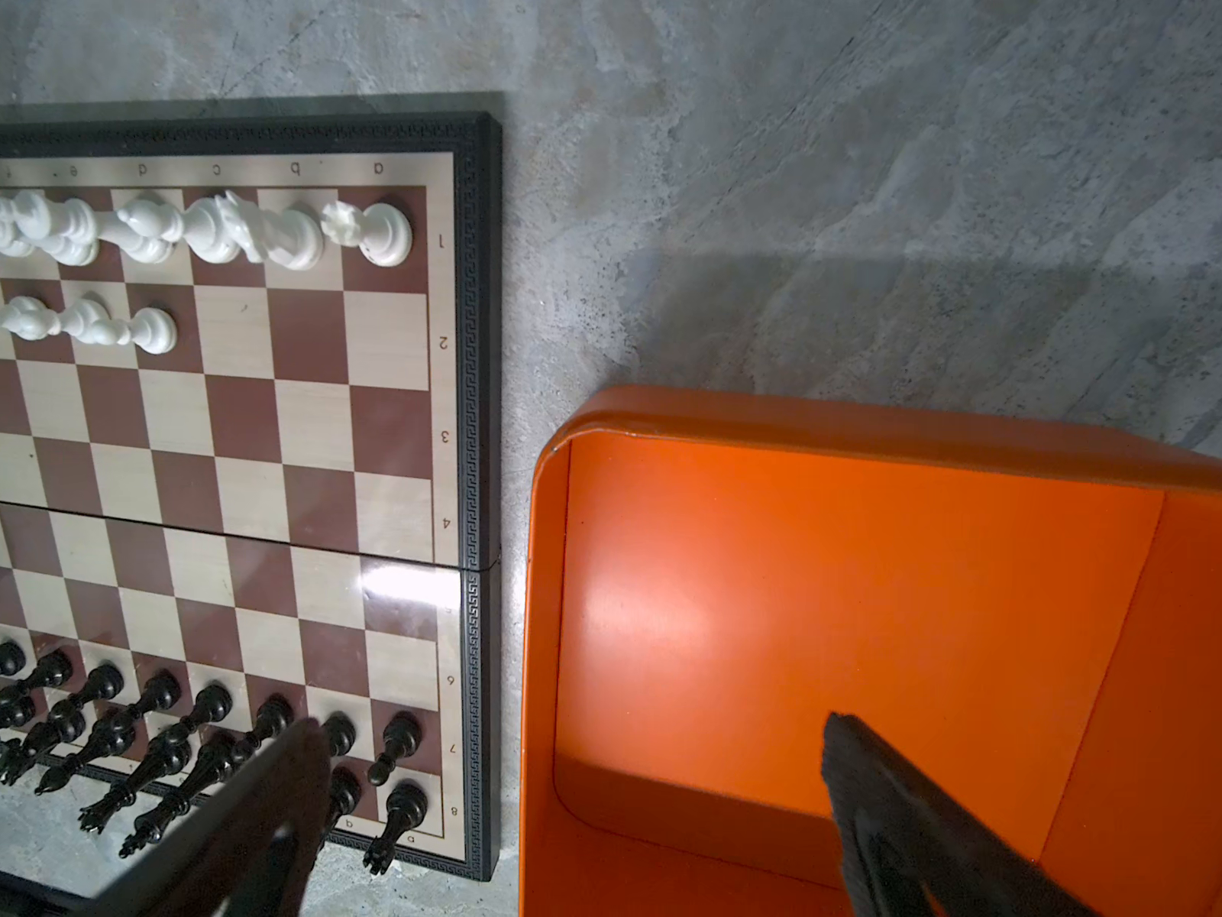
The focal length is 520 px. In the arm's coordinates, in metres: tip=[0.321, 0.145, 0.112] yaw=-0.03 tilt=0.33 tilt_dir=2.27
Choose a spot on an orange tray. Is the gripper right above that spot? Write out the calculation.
Orange tray: at (1007, 587)
Where the gripper would land: (626, 532)
Offset right in the picture ≈ 0.125 m
Offset up in the picture ≈ -0.007 m
Picture right, in the arm's axes = (cos(yaw), sin(yaw)) = (cos(-0.03), sin(-0.03)) = (1.000, -0.030)
Picture up, in the arm's axes = (-sin(yaw), cos(yaw)) = (0.030, 1.000)
Move = offset right × picture right + offset up × picture up = 0.125 × (1.000, -0.030) + (-0.007) × (0.030, 1.000) = (0.125, -0.011) m
Target = tip + move = (0.321, 0.145) + (0.125, -0.011) = (0.446, 0.134) m
Length of the move = √(0.125² + (-0.011)²) = 0.125 m
Lined up (within 0.02 m)? 0.125 ≥ 0.02, so no
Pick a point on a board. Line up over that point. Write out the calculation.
Board: at (218, 510)
Where the gripper would land: (626, 532)
Offset right in the picture ≈ -0.167 m
Offset up in the picture ≈ 0.000 m
Picture right, in the arm's axes = (cos(yaw), sin(yaw)) = (cos(-0.03), sin(-0.03)) = (1.000, -0.030)
Picture up, in the arm's axes = (-sin(yaw), cos(yaw)) = (0.030, 1.000)
Move = offset right × picture right + offset up × picture up = -0.167 × (1.000, -0.030) + 0.000 × (0.030, 1.000) = (-0.167, 0.005) m
Target = tip + move = (0.321, 0.145) + (-0.167, 0.005) = (0.154, 0.150) m
Length of the move = √((-0.167)² + 0.005²) = 0.167 m
Lined up before moving (within 0.02 m)? 0.167 ≥ 0.02, so no
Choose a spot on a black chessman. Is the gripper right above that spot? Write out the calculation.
Black chessman: at (59, 714)
Where the gripper would land: (626, 532)
Offset right in the picture ≈ -0.246 m
Offset up in the picture ≈ -0.087 m
Picture right, in the arm's axes = (cos(yaw), sin(yaw)) = (cos(-0.03), sin(-0.03)) = (1.000, -0.030)
Picture up, in the arm's axes = (-sin(yaw), cos(yaw)) = (0.030, 1.000)
Move = offset right × picture right + offset up × picture up = -0.246 × (1.000, -0.030) + (-0.087) × (0.030, 1.000) = (-0.249, -0.080) m
Target = tip + move = (0.321, 0.145) + (-0.249, -0.080) = (0.072, 0.065) m
Length of the move = √((-0.249)² + (-0.080)²) = 0.262 m
Lined up (within 0.02 m)? 0.262 ≥ 0.02, so no
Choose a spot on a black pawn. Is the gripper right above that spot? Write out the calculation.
Black pawn: at (406, 800)
Where the gripper would land: (626, 532)
Offset right in the picture ≈ -0.090 m
Offset up in the picture ≈ -0.116 m
Picture right, in the arm's axes = (cos(yaw), sin(yaw)) = (cos(-0.03), sin(-0.03)) = (1.000, -0.030)
Picture up, in the arm's axes = (-sin(yaw), cos(yaw)) = (0.030, 1.000)
Move = offset right × picture right + offset up × picture up = -0.090 × (1.000, -0.030) + (-0.116) × (0.030, 1.000) = (-0.093, -0.113) m
Target = tip + move = (0.321, 0.145) + (-0.093, -0.113) = (0.228, 0.032) m
Length of the move = √((-0.093)² + (-0.113)²) = 0.146 m
Lined up (within 0.02 m)? 0.146 ≥ 0.02, so no
